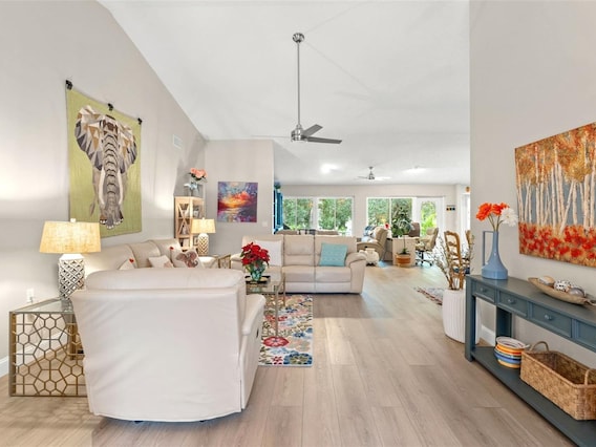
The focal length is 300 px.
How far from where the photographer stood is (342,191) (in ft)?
36.2

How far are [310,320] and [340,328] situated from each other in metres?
0.43

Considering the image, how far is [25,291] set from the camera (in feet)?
8.96

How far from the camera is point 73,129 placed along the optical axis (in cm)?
329

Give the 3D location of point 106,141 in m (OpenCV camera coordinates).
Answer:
(-2.39, -1.03, 3.84)

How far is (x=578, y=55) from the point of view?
6.39ft

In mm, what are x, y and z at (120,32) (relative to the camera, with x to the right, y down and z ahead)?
(-2372, -2562, 4093)

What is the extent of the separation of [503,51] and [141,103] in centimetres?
471

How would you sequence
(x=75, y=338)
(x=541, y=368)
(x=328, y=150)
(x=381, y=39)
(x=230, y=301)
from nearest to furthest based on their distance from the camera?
(x=230, y=301)
(x=541, y=368)
(x=75, y=338)
(x=381, y=39)
(x=328, y=150)

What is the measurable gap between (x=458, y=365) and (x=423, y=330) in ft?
2.67

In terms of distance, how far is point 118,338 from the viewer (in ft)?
5.47

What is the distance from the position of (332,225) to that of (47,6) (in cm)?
941

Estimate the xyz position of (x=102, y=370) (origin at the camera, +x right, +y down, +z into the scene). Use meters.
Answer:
(-1.10, 0.83, 1.73)

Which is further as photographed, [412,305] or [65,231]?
[412,305]

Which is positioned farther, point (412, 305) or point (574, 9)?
point (412, 305)

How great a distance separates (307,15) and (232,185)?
13.5 feet

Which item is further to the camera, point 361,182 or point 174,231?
point 361,182

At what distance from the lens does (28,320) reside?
8.20 ft

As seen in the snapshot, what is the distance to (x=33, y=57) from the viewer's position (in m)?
2.82

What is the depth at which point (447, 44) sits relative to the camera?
148 inches

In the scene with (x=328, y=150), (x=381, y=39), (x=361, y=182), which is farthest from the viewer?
(x=361, y=182)

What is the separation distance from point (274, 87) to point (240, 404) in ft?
15.2

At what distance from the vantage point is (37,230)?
2.86 meters
